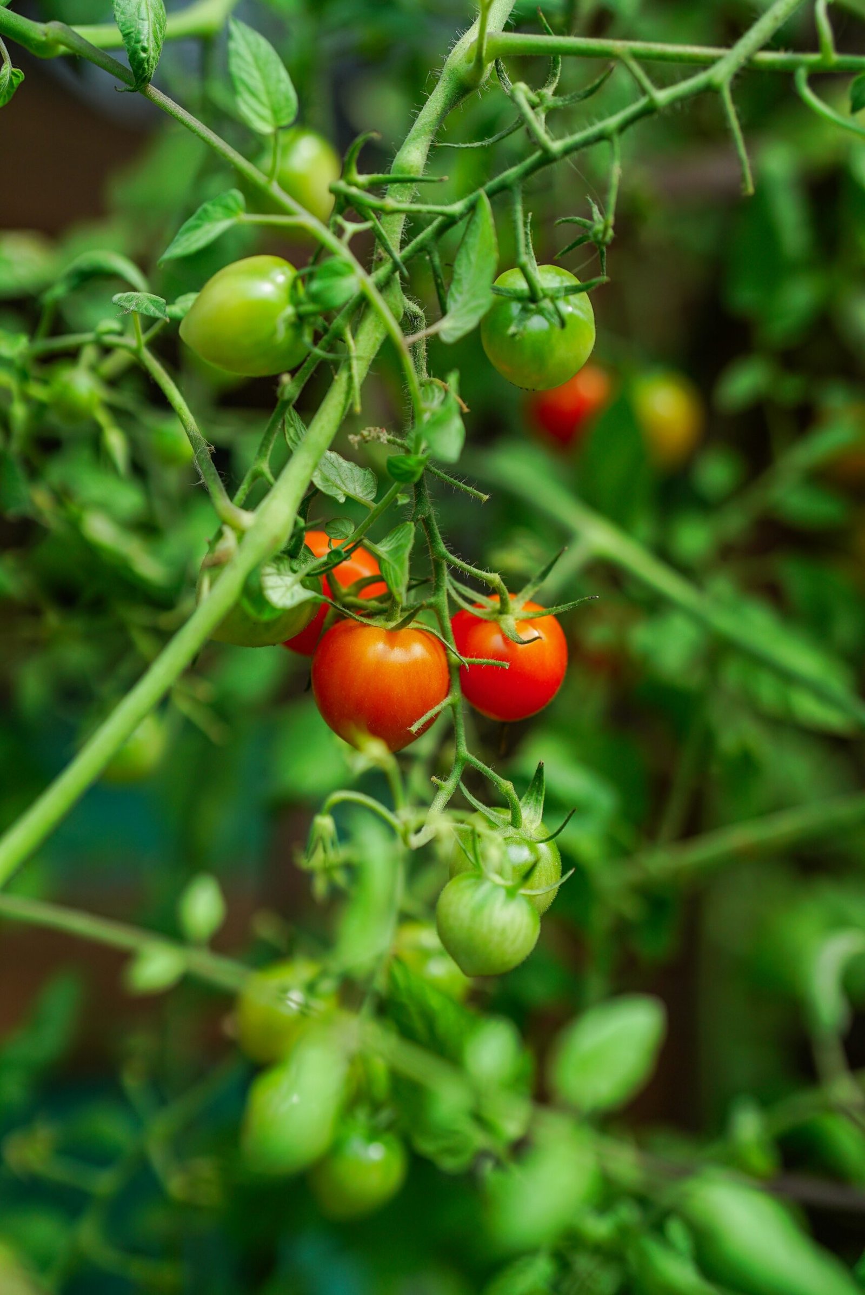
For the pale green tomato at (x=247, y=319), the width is 2.9 centimetres.
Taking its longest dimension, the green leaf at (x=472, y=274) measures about 3.3 centimetres.
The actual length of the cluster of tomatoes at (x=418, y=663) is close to 7.3 centimetres.
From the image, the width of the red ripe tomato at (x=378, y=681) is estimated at 3.4 centimetres.
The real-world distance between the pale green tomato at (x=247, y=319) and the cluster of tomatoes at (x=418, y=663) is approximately 9.3 centimetres.
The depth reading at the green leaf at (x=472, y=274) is 30.5 centimetres.
